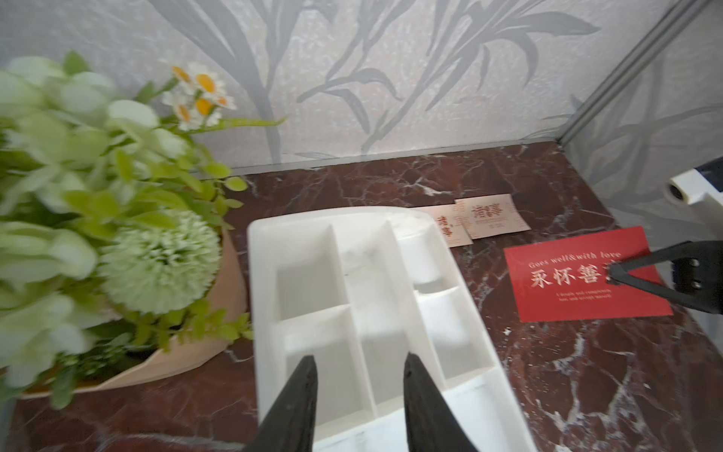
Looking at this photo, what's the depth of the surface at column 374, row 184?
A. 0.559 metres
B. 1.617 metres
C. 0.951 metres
A.
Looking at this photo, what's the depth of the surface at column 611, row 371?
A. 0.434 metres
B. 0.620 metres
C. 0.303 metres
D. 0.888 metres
A.
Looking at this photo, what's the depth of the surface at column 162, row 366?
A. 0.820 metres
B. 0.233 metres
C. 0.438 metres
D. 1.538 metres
B.
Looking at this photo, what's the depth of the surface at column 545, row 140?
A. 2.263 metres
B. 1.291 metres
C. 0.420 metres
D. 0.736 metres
D.
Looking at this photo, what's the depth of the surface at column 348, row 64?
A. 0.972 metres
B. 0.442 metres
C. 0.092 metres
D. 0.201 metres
B.
